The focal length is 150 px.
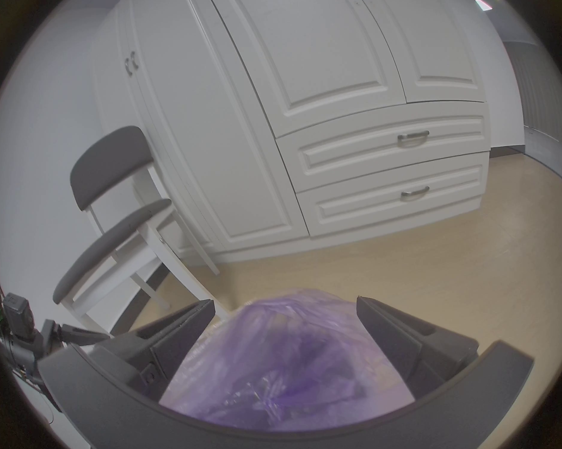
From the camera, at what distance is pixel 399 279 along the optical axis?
37.2 cm

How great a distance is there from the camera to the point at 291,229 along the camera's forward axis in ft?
1.892

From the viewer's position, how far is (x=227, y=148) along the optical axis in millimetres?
445

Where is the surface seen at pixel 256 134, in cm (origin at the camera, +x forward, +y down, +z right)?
(41.0, -26.3, -7.2)

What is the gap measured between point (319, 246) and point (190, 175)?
0.572m

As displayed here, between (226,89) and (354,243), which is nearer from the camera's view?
(226,89)

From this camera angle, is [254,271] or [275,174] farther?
[254,271]

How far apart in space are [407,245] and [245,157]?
2.058ft

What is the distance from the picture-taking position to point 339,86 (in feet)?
0.990

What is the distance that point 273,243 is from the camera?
2.110ft

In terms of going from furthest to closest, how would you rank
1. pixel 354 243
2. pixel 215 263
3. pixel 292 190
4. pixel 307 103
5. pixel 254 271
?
pixel 215 263 → pixel 254 271 → pixel 354 243 → pixel 292 190 → pixel 307 103

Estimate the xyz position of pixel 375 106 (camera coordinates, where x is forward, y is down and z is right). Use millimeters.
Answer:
(309, -316, 251)

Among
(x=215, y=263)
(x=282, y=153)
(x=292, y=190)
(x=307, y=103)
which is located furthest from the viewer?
(x=215, y=263)

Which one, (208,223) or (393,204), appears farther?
(208,223)

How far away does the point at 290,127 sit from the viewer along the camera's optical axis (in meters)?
0.386

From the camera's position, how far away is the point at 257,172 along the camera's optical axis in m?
0.476

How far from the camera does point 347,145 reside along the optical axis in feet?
1.256

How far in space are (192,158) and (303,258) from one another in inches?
22.37

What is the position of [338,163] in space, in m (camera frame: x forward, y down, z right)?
(0.417, -0.177, 0.169)

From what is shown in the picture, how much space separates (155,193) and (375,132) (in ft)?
2.835

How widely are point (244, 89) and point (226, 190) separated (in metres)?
0.330

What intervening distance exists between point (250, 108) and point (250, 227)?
1.355ft

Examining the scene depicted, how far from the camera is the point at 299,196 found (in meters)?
0.497
